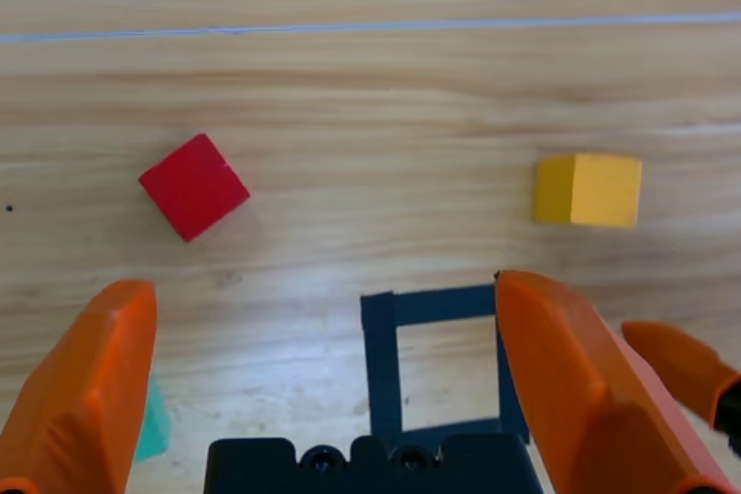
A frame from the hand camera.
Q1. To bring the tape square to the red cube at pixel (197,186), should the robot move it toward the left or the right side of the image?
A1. Left

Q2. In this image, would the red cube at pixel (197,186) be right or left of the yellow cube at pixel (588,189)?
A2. Left

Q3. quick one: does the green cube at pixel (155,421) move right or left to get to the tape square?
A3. Right

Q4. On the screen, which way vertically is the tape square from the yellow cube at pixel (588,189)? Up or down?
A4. Down

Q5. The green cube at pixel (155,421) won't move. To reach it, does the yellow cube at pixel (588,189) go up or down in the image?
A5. Down

